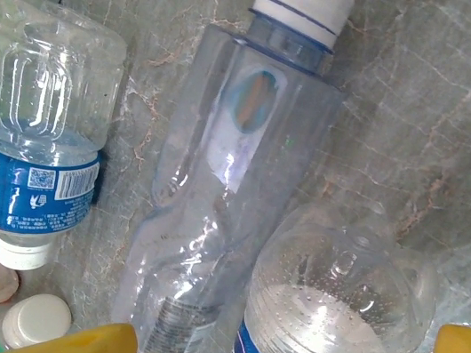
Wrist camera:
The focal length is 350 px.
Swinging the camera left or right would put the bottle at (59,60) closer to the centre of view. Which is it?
Left.

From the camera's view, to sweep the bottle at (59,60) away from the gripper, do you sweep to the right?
No.

